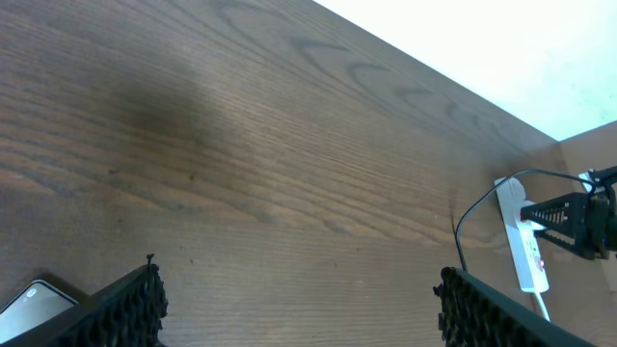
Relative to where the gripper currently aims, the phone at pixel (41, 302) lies 172 mm to the left and 89 mm down.
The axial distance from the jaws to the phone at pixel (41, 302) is 71 mm.
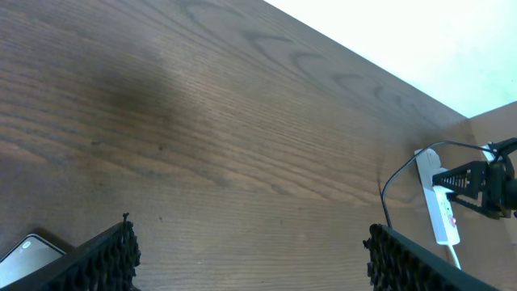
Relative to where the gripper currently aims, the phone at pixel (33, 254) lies 172 mm to the left and 89 mm down.
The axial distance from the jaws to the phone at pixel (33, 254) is 70 mm.
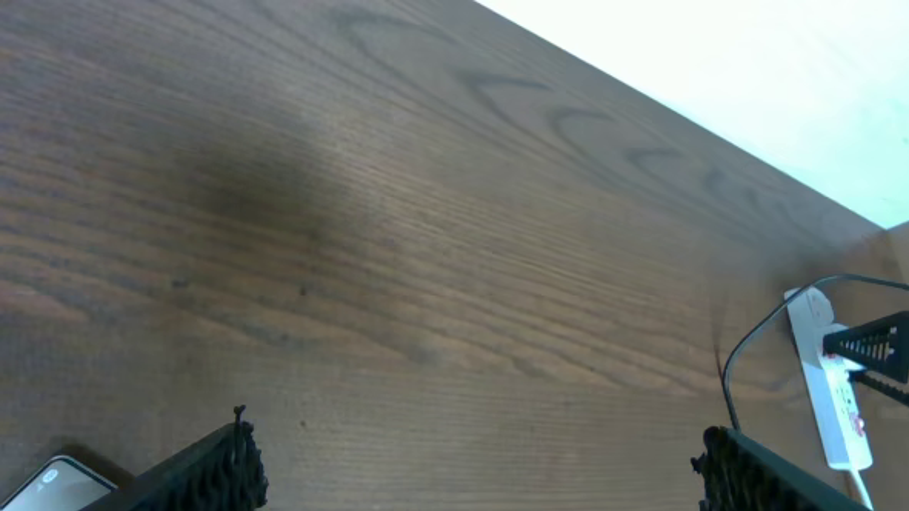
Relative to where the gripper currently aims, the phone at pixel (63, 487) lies 175 mm to the left and 93 mm down.
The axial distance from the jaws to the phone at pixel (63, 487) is 72 mm.
